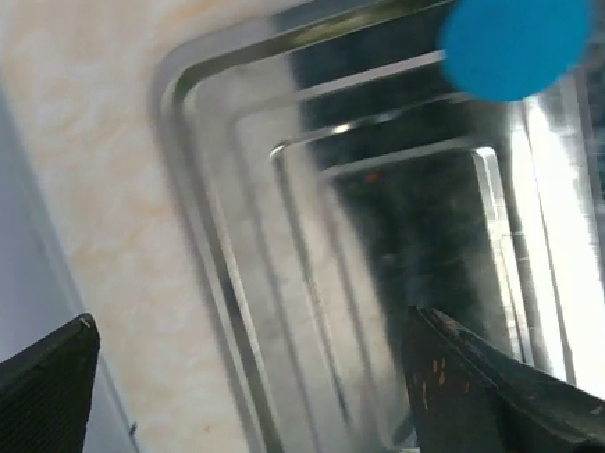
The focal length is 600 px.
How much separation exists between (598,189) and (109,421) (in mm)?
368

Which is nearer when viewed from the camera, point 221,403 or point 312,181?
point 312,181

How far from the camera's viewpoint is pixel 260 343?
1.221 feet

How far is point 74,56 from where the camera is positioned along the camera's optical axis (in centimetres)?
36.1

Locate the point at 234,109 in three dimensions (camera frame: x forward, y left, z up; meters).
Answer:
(0.340, 0.039, 0.066)

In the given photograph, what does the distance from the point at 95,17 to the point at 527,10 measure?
236mm

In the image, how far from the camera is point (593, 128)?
0.294 m

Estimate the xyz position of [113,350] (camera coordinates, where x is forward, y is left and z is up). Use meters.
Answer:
(0.408, 0.133, -0.087)

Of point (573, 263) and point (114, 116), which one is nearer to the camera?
point (573, 263)

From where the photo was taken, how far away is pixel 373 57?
0.313 meters

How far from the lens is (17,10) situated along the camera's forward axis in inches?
14.35

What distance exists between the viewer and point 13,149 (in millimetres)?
399

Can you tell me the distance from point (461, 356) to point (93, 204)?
1.044 feet

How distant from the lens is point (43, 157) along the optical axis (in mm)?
385

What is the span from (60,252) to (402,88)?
0.820 ft

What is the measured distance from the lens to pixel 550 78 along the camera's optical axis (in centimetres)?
29.0

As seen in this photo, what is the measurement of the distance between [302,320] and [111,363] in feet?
0.487

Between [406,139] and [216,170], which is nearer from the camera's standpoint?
[406,139]

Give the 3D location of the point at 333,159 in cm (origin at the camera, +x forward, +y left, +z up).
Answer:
(33.1, -1.6, 3.6)

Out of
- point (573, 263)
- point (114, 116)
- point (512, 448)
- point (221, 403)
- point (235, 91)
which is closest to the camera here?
point (512, 448)

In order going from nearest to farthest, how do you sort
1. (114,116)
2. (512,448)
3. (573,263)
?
(512,448) < (573,263) < (114,116)

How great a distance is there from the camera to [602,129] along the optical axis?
293 millimetres

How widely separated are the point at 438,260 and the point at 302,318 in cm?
8.7
